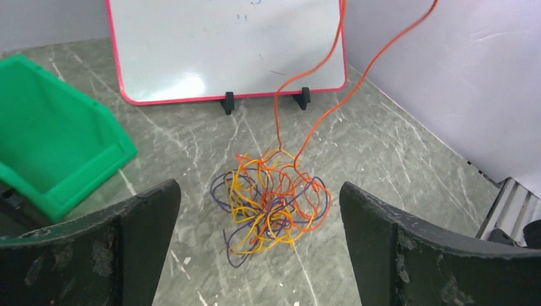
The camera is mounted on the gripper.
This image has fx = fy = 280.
**Is a leftward sweep from the image centre the one that risks meeting the green bin at <66, 146>?
A. yes
B. no**
A

**If a pan meant to centre the green bin at <66, 146> went the right way but far too far, which edge of the view would the green bin at <66, 146> drift toward, left or right?
A. left
B. right**
B

